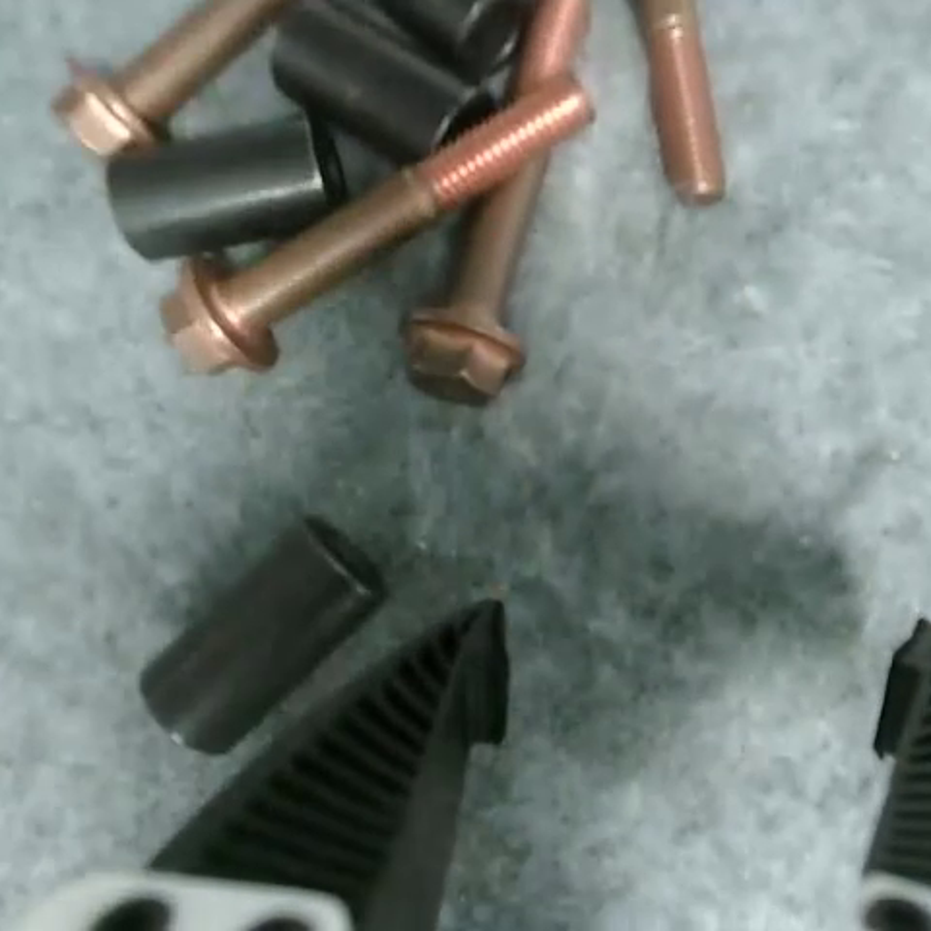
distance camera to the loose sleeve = 13 cm.
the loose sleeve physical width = 2 cm.
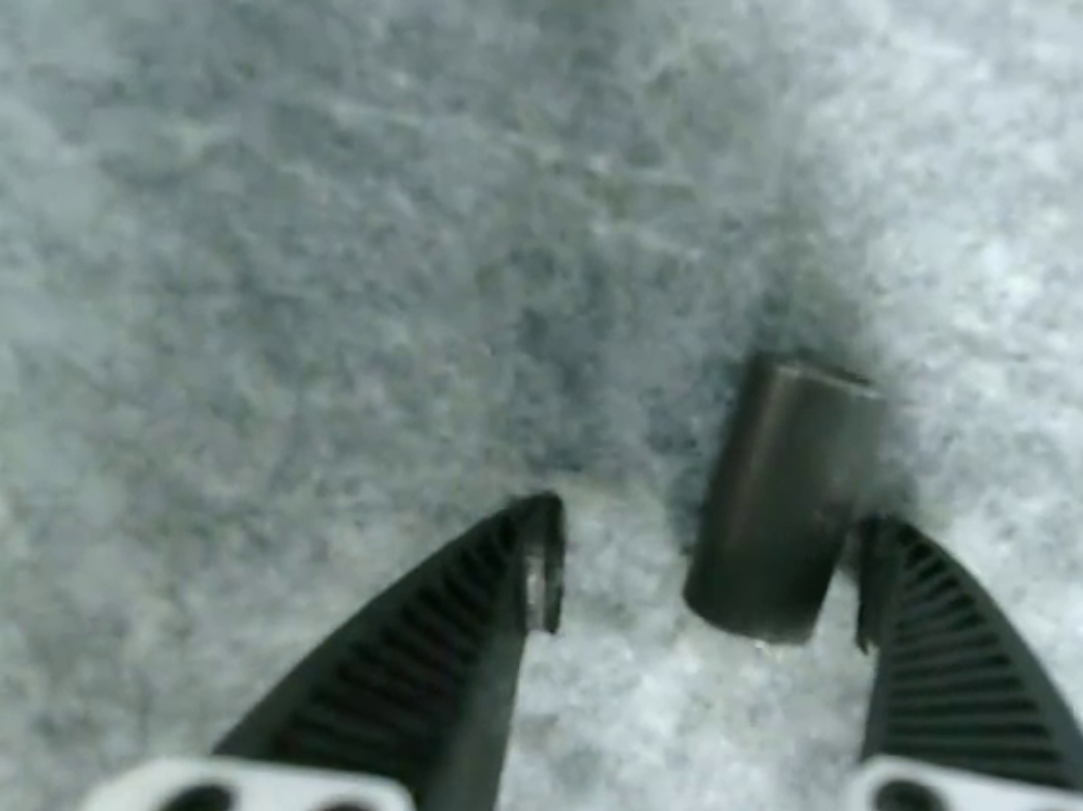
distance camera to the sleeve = 10 cm.
